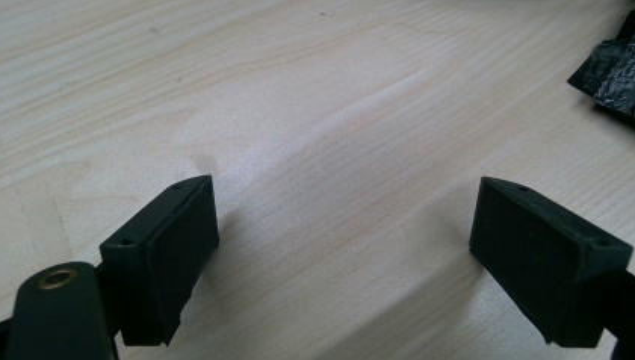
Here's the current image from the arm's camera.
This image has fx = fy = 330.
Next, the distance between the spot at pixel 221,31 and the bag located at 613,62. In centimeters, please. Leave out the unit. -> 16.2
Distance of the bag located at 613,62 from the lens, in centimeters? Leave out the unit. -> 12.9
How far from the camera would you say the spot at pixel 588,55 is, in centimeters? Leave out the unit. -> 13.6
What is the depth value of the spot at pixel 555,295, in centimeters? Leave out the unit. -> 6.9
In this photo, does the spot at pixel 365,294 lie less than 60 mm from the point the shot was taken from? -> No
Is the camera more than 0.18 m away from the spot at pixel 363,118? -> No
